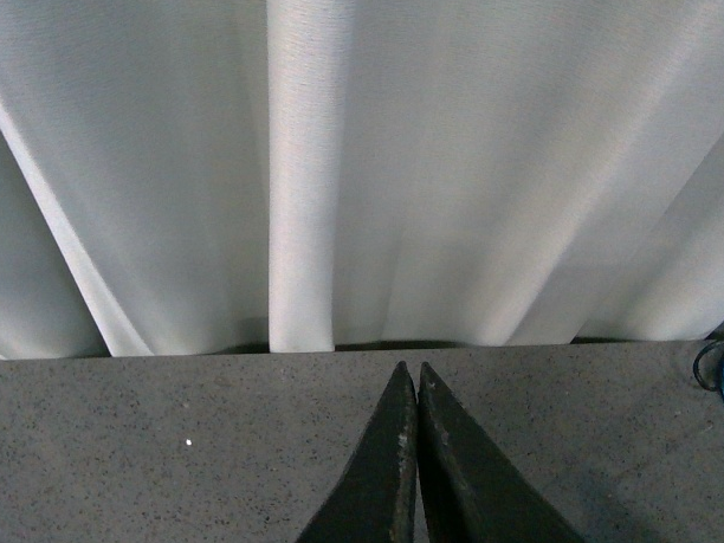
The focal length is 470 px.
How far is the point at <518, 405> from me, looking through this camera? 39.5 cm.
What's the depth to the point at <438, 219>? 34.9 cm.
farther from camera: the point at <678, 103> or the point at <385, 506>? The point at <678, 103>.
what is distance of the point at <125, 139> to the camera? 24.5 cm.
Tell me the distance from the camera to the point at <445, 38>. 24.7 cm.
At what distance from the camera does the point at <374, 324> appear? 42.9 cm.
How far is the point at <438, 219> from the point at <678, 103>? 15.8 cm.
